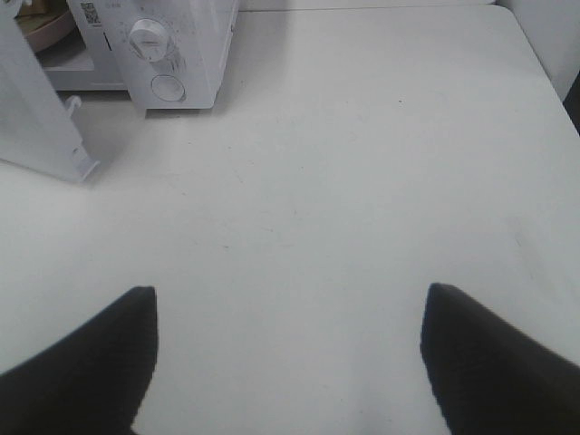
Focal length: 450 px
Tell me if the round button @ <168, 88> would slide into a 2 cm opening without touching the sides. True or false?
Answer: false
How far into the scene is the round button @ <168, 88>, counting from the camera? In centimetres, please.
Answer: 50.1 cm
